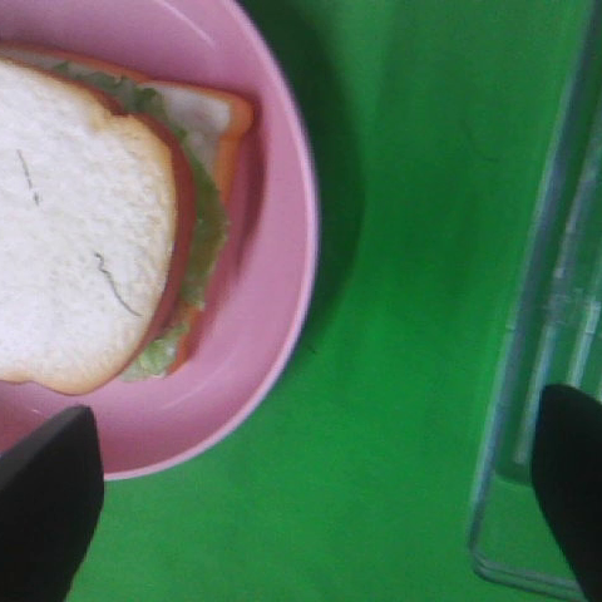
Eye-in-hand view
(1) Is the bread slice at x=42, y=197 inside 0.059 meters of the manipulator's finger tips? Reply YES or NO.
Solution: NO.
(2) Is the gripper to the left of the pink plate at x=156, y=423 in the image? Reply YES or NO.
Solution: NO.
